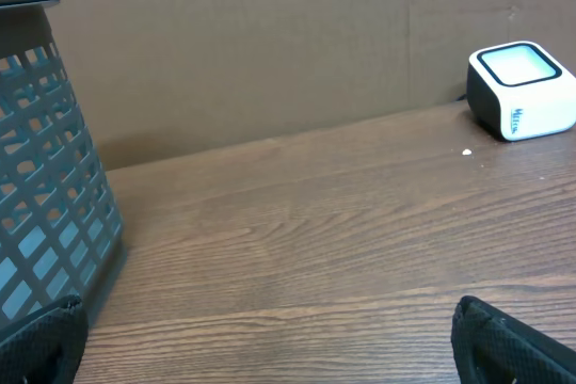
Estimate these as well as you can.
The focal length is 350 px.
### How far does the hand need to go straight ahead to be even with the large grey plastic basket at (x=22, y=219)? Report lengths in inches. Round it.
approx. 6 in

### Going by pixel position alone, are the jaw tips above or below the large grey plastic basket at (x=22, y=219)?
below

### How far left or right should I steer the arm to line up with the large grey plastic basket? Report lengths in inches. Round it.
left by 7 in

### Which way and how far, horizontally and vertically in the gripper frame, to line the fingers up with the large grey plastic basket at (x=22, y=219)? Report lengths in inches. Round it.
left by 7 in and down by 2 in

